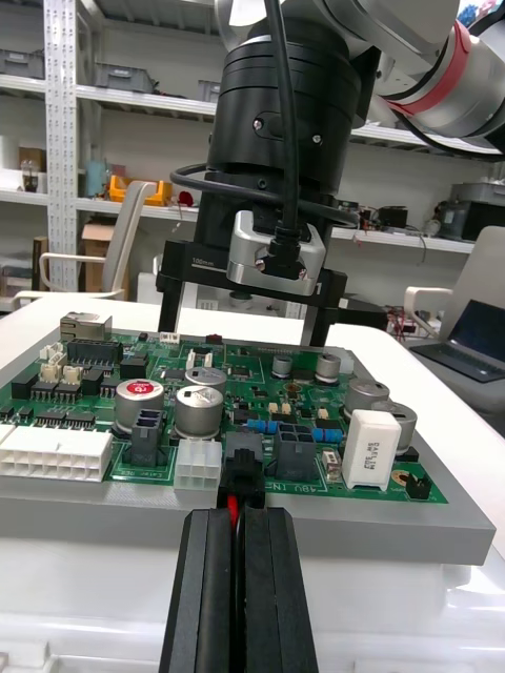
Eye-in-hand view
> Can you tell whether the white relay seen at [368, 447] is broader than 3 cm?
no
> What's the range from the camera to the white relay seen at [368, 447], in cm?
13
